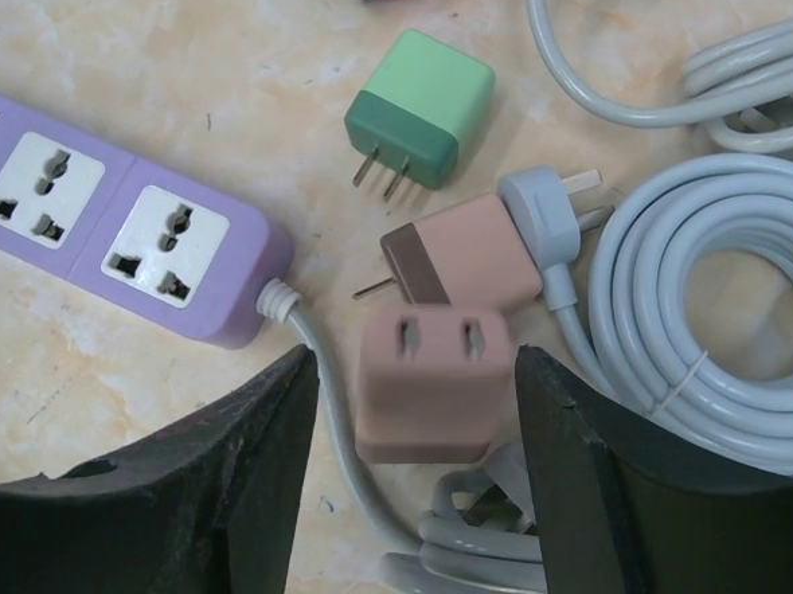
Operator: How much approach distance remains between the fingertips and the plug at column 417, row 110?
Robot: For the fingertips to be even with the plug at column 417, row 110, the arm must advance 9.7cm.
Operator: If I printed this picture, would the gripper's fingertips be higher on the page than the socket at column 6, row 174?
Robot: No.
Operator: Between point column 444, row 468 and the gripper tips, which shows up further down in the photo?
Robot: Point column 444, row 468 is further down in the photo.
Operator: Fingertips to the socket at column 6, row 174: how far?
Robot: The socket at column 6, row 174 sits 16.3cm from the gripper's fingertips.
